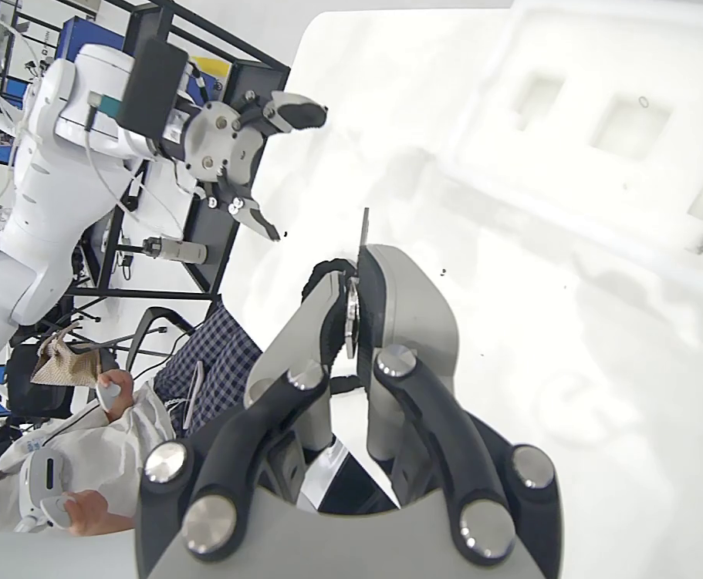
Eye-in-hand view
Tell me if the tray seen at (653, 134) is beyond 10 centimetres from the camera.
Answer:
Yep
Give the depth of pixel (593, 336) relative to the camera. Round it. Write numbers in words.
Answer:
Thirty-four centimetres
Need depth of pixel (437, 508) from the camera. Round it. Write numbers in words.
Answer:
Six centimetres
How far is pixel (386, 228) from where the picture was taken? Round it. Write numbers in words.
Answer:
Fifty-one centimetres
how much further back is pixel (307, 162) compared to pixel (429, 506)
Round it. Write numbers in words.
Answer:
Fifty-seven centimetres
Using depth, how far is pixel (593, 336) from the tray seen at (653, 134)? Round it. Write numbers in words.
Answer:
Nineteen centimetres
